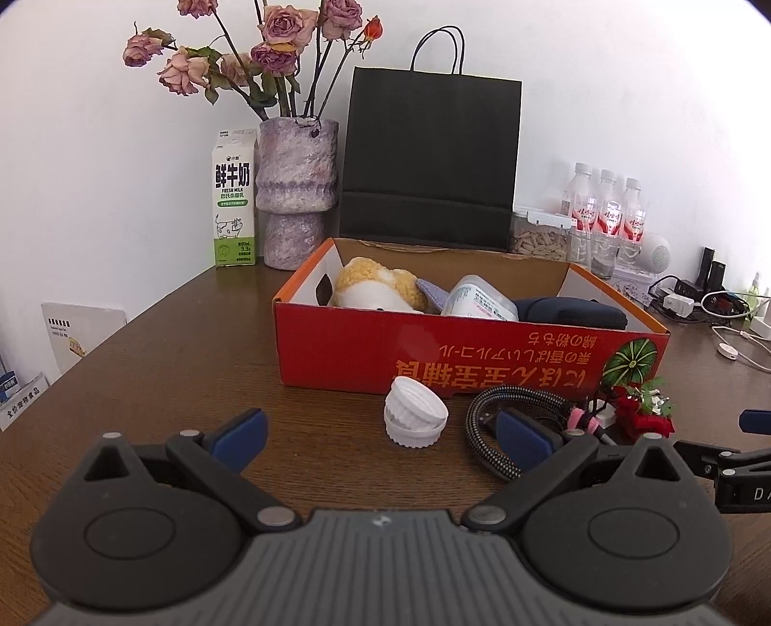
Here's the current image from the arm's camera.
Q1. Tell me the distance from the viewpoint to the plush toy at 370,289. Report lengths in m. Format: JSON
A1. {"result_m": 0.318}

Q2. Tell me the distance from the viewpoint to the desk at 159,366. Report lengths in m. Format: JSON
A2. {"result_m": 0.280}

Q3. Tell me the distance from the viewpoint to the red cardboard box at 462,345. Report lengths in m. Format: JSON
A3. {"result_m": 0.245}

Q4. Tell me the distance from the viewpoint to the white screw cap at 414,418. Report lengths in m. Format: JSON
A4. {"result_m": 0.208}

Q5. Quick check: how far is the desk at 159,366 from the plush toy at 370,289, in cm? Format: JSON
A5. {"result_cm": 20.7}

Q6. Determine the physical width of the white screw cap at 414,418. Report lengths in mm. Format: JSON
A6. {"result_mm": 41}

